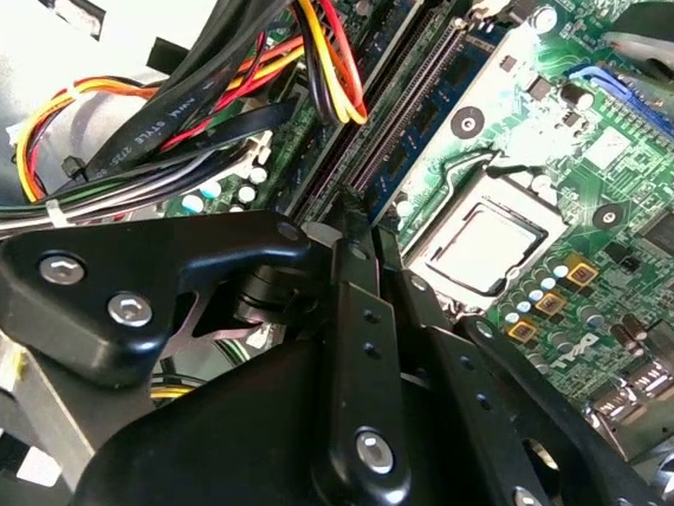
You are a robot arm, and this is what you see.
So how far is the point at (477, 20) from the point at (652, 229) in cm? Answer in a sentence.

The point at (477, 20) and the point at (652, 229) are 12 centimetres apart.

how far away is the point at (589, 364) from the point at (479, 425)
Report lengths in cm. Answer in a sentence.

A string stretched from the point at (479, 425) to the point at (589, 364) would measure 19 centimetres.

Say the depth of the point at (589, 364). Report lengths in cm. Answer in a sentence.

Relative to the camera, the point at (589, 364) sits at a depth of 24 centimetres.

Let me know the depth of the point at (477, 20). Report lengths in cm. Answer in a sentence.

The camera depth at the point at (477, 20) is 14 centimetres.

